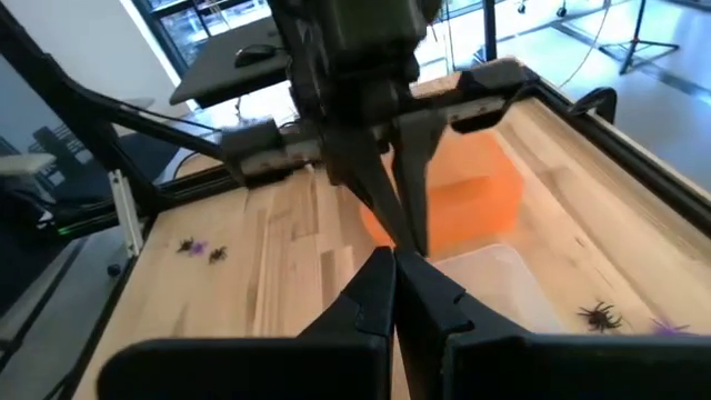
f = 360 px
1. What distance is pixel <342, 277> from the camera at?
about 45.1 cm
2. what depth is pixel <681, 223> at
about 37.8 cm
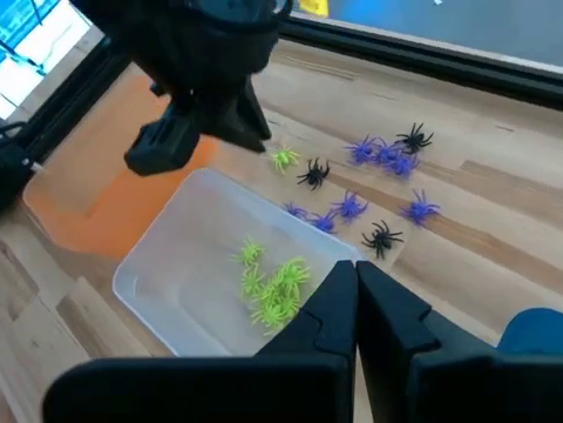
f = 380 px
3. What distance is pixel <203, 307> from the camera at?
about 35.6 cm
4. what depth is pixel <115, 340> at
about 38.5 cm
